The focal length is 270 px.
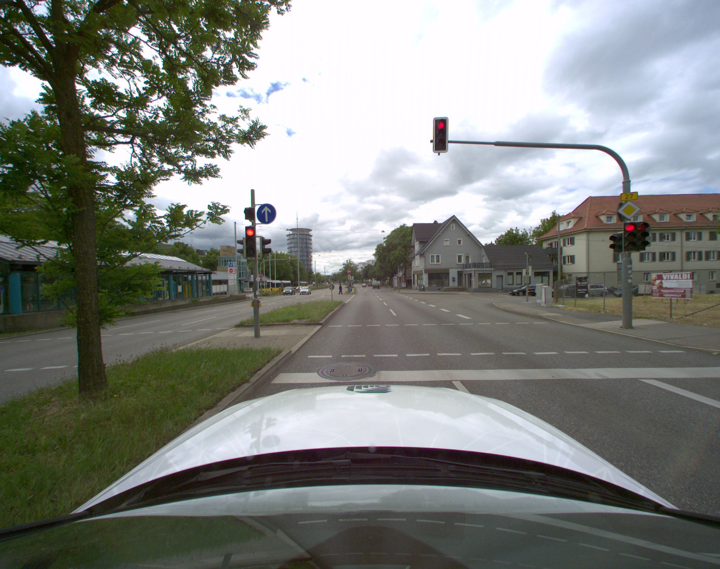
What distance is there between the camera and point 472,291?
36.8 m

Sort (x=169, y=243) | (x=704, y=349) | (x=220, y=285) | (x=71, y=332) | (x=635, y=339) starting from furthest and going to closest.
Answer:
1. (x=220, y=285)
2. (x=71, y=332)
3. (x=635, y=339)
4. (x=704, y=349)
5. (x=169, y=243)

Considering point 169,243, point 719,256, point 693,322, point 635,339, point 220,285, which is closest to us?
point 169,243

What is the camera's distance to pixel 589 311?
1196cm

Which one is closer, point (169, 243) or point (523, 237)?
point (169, 243)

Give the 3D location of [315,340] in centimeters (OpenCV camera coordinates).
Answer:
(-136, 155, 736)

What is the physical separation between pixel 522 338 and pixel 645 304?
1101 cm

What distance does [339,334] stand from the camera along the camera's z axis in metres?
8.20

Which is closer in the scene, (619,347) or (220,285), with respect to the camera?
(619,347)

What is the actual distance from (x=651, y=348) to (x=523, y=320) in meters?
4.57

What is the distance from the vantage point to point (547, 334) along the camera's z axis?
7.83 metres

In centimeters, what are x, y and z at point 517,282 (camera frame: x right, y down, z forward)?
(2233, -12, 3958)

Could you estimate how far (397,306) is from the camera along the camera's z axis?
17785mm

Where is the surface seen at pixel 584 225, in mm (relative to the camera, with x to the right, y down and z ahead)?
(32598, -8423, 40124)

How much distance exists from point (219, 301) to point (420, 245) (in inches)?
1281

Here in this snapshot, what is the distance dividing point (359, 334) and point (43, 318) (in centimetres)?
1505

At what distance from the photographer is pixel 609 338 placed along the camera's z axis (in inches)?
282

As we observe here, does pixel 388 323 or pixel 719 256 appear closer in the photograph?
pixel 388 323

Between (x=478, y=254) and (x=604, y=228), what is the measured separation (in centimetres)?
1704

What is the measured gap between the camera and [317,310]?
12.8 meters

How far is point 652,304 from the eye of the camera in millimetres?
12716

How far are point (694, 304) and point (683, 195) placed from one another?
2002 inches

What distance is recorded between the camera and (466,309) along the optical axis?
15605mm
